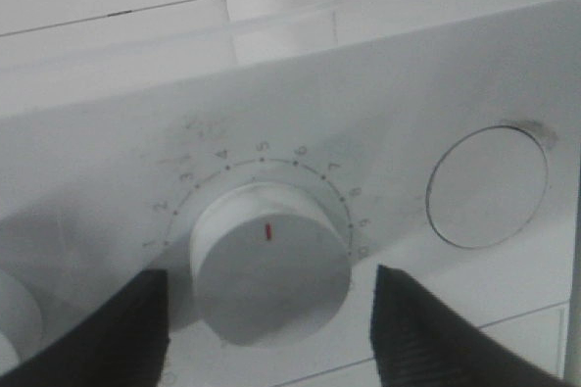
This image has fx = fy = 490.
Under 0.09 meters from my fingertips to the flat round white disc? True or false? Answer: true
